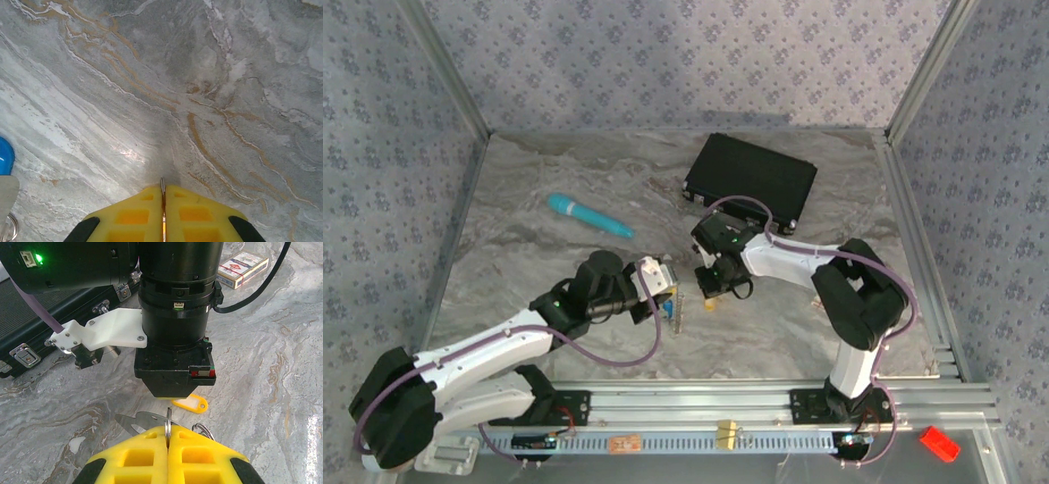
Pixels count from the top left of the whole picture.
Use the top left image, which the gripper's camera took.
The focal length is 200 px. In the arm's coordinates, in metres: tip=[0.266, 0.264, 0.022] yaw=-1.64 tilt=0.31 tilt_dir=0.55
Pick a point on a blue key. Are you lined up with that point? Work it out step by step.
Blue key: pixel (4, 156)
Spot straight below the gripper: (166, 187)
Error right in the picture ≈ -0.093 m
Error up in the picture ≈ 0.014 m
Picture right, in the arm's axes = (cos(yaw), sin(yaw)) = (cos(-1.64), sin(-1.64)) = (-0.069, -0.998)
Picture up, in the arm's axes = (-sin(yaw), cos(yaw)) = (0.998, -0.069)
Move = error right × picture right + error up × picture up = -0.093 × (-0.069, -0.998) + 0.014 × (0.998, -0.069) = (0.020, 0.092) m
Target = tip + move = (0.266, 0.264) + (0.020, 0.092) = (0.286, 0.356) m
Distance to move = √(0.020² + 0.092²) = 0.094 m
Lined up (within 0.02 m)? 0.094 ≥ 0.02, so no
